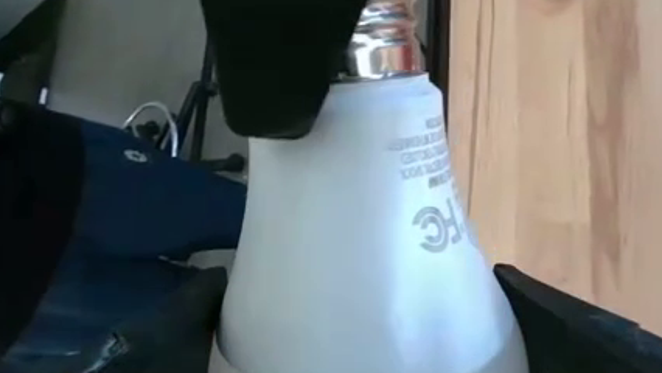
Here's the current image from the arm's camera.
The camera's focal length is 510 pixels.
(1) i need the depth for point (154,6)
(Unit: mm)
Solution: Roughly 2493 mm.
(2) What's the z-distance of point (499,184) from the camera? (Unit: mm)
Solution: Around 353 mm.
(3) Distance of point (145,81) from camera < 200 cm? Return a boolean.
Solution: false
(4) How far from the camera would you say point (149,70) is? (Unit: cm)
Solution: Looks like 237.2 cm.
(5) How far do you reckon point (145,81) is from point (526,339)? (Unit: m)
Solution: Roughly 2.525 m in a straight line.
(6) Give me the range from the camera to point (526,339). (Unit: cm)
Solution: Around 8.8 cm.
